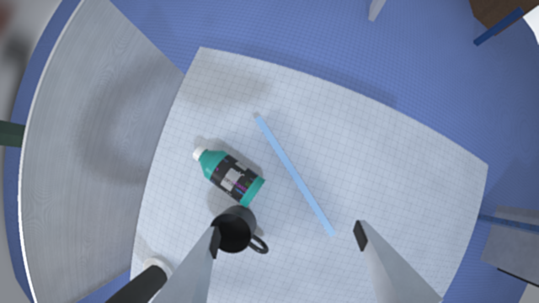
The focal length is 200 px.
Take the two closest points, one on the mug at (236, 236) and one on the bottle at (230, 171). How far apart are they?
About 0.8 centimetres
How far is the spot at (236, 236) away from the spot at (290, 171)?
About 17.1 centimetres
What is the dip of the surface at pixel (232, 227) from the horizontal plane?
About 0°
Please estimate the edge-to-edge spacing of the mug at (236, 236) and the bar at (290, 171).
About 10.2 centimetres
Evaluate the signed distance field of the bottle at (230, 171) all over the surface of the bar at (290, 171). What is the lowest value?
About 4.3 centimetres
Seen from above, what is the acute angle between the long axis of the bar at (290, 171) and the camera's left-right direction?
About 57°
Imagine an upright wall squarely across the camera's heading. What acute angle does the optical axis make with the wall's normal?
About 85°
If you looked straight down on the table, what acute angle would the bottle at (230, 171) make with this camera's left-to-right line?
About 34°
